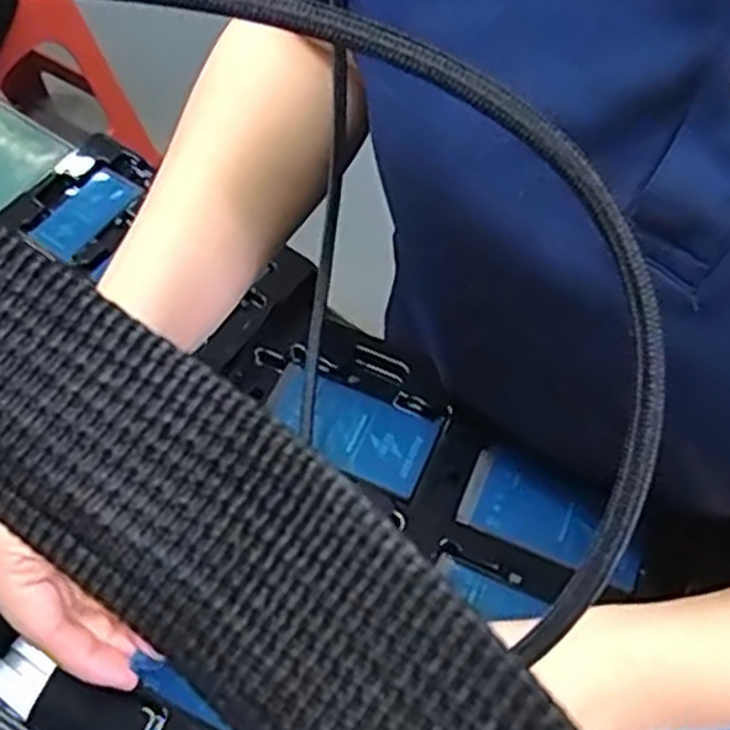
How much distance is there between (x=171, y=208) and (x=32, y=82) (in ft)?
4.464

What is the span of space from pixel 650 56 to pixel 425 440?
0.753 ft

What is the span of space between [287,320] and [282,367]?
0.482ft

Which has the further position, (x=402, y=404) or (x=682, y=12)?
(x=402, y=404)

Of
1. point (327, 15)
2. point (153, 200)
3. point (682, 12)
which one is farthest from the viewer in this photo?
point (153, 200)

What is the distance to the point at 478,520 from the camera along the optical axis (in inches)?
15.35

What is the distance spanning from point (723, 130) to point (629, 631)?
0.202m

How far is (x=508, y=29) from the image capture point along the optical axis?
240 mm

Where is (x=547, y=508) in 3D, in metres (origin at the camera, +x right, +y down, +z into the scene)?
(0.085, 0.067, 0.394)

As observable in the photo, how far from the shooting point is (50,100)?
156.0cm

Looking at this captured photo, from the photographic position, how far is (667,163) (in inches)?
8.83

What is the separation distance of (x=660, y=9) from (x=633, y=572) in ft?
0.839

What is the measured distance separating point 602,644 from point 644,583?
0.188ft

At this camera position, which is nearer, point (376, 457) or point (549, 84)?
point (549, 84)

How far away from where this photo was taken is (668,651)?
327 mm

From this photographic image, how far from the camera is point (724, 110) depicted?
0.210 m

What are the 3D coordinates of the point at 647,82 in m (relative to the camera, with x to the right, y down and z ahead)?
(0.076, -0.076, 0.223)

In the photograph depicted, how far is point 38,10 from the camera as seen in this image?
1120mm

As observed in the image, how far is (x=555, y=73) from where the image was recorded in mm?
238

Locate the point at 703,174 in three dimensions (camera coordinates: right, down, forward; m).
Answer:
(0.089, -0.050, 0.220)

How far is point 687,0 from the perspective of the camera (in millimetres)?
208

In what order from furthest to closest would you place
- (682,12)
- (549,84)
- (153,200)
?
(153,200), (549,84), (682,12)

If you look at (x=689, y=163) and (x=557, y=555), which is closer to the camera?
(x=689, y=163)
